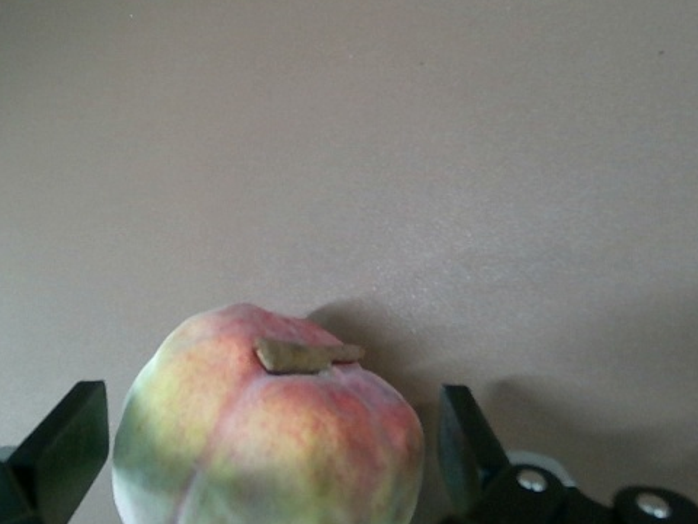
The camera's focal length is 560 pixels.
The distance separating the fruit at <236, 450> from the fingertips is 4 centimetres.
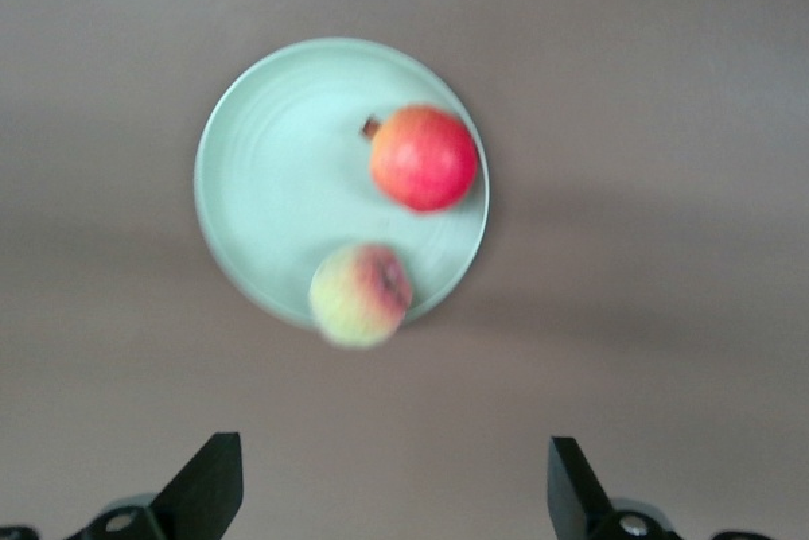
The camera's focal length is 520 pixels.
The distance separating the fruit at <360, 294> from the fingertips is 22 centimetres.
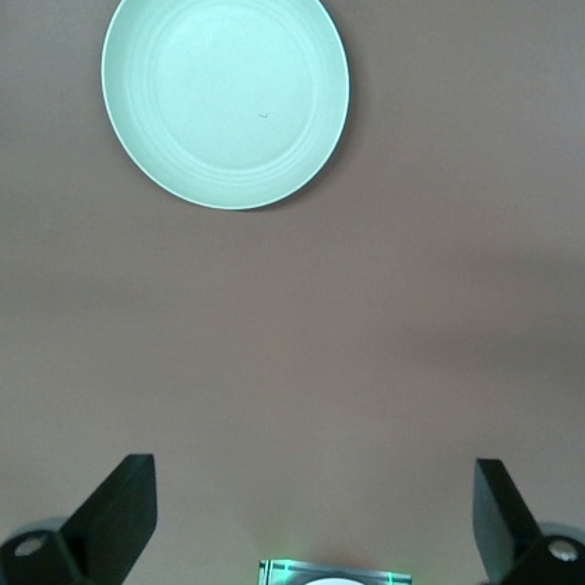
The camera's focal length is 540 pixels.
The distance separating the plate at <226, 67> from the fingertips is 43 centimetres.
